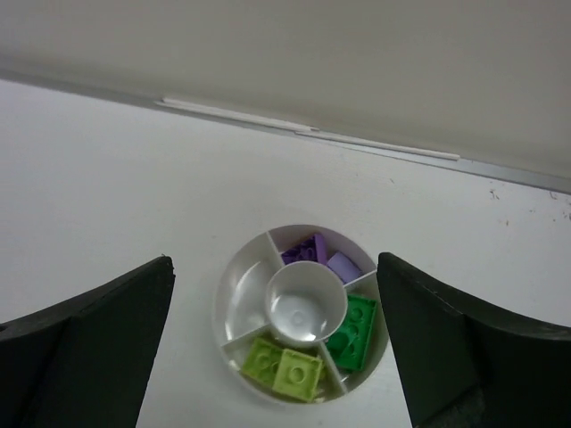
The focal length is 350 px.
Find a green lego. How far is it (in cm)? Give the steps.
Location: (300, 369)
Edges: (292, 396), (304, 354)
Size in pixels = √((304 - 292)² + (396 - 354)²) = 44 px
Actual size ≈ 3.2 cm
Depth = focal length · actual size / size in pixels = 350 · 3.2 / 44 = 25.5 cm
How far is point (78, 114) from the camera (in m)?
0.479
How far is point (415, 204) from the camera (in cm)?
43.8
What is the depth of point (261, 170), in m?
0.451
